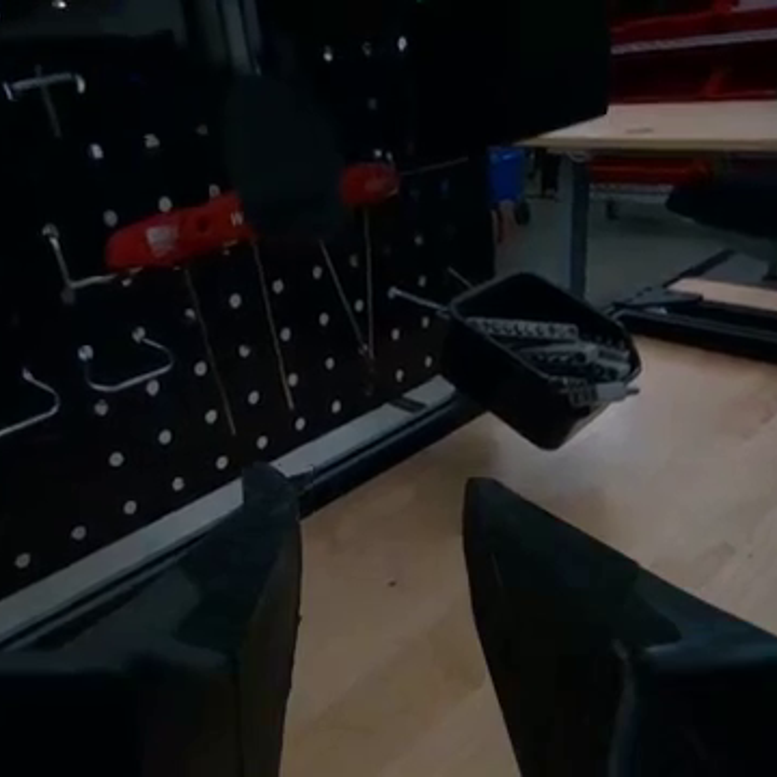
* **the small black bin seen at (x=488, y=370) L-R distance from jaws:** Right by 9.8 cm.
